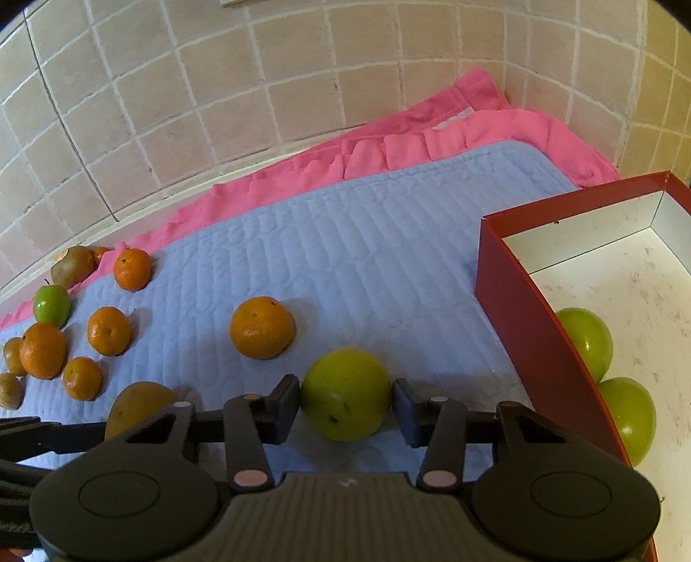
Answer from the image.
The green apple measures 0.038 m across.
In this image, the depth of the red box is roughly 0.149 m.
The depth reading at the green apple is 0.127 m.
